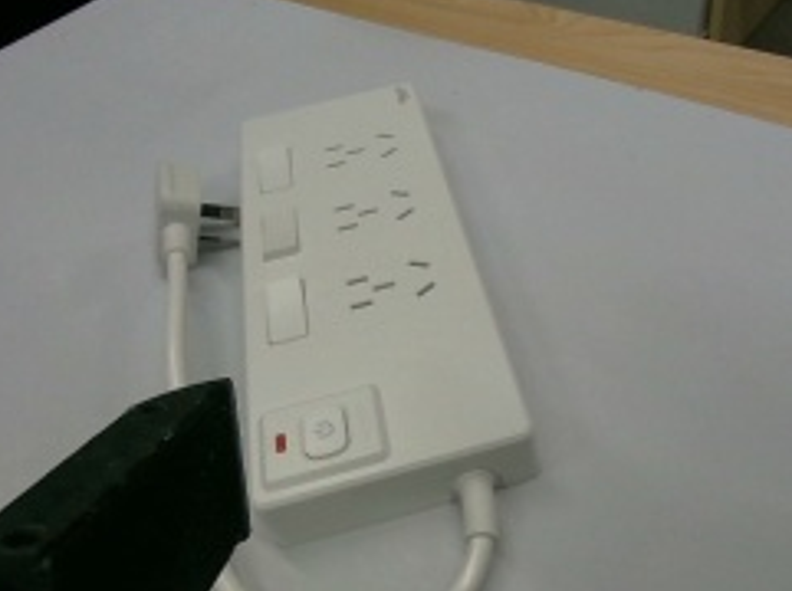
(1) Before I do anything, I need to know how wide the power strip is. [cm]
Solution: 8cm
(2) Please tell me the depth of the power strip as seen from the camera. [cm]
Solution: I'd estimate 22cm.
